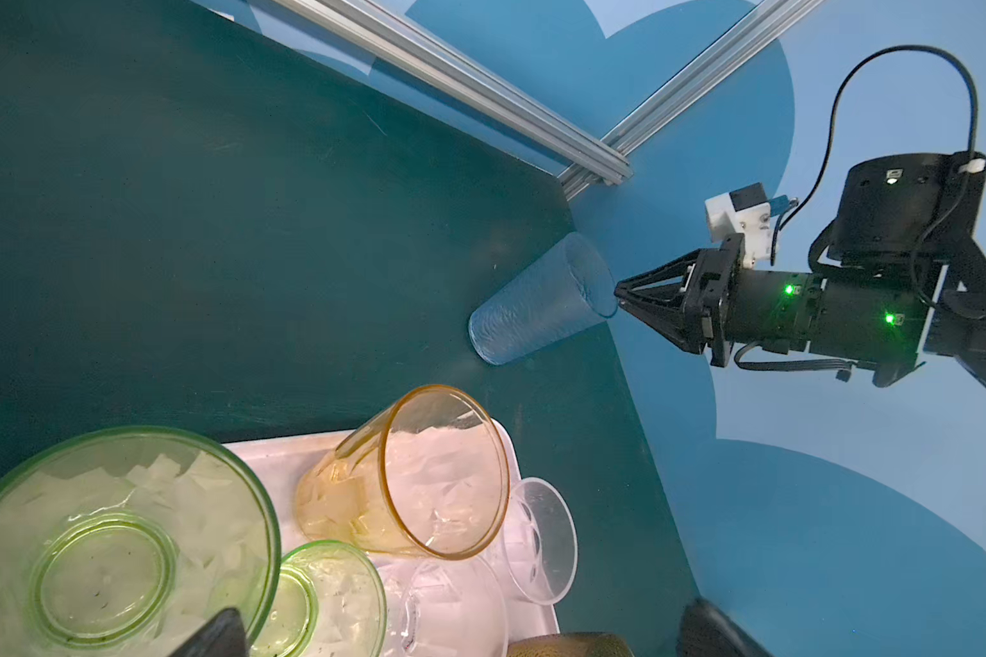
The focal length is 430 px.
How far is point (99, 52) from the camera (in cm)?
29.6
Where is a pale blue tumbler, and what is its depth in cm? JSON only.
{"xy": [557, 300], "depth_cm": 38.0}
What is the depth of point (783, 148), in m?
0.535
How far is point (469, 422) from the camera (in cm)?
24.2
